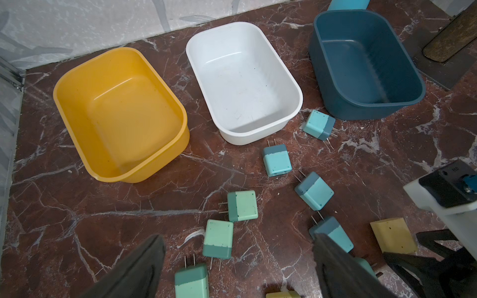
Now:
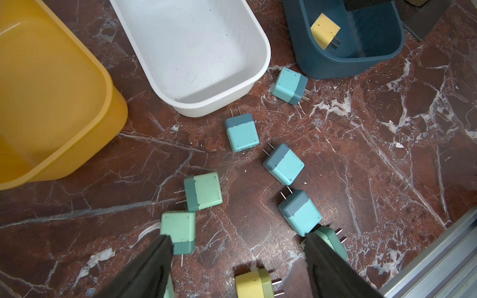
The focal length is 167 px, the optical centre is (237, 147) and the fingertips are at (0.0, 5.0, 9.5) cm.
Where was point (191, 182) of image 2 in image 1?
[233, 196]
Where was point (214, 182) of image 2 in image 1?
[252, 198]
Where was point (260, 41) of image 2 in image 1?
[293, 89]
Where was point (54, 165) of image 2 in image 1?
[140, 171]
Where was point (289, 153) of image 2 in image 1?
[319, 180]
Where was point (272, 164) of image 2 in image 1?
[303, 188]
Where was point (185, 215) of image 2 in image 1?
[226, 223]
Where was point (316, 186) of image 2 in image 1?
[347, 216]
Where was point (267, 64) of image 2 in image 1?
[299, 107]
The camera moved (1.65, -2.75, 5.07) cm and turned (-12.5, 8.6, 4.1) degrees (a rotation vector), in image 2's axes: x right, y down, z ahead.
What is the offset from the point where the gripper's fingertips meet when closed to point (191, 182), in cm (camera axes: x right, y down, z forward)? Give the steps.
In image 1: (233, 196)
Lens distortion: small, but non-square pixels can throw off triangulation
Depth ≈ 21.8 cm
Right of the camera ≈ -6.0 cm
Down from the camera ≈ 4.2 cm
Offset = (right, down, depth) - fingertips = (-6.0, 4.2, 21.8) - (0.0, 5.0, 9.5) = (-6.0, -0.8, 12.3) cm
If I closed now, would that point be between the fingertips? no
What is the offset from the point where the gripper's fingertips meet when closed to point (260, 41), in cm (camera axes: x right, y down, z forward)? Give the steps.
In image 1: (293, 89)
Lens distortion: small
Without the rotation = (293, 89) rotated by (12.5, -8.6, -4.1) degrees = (265, 44)
Disparity in x = 265 - 260 = 5 px, too small to triangulate
Depth ≈ 23.6 cm
Right of the camera ≈ 3.2 cm
Down from the camera ≈ -14.0 cm
Offset = (right, down, depth) - fingertips = (3.2, -14.0, 23.6) - (0.0, 5.0, 9.5) = (3.2, -19.0, 14.1) cm
If I closed now, would that point be between the fingertips? no
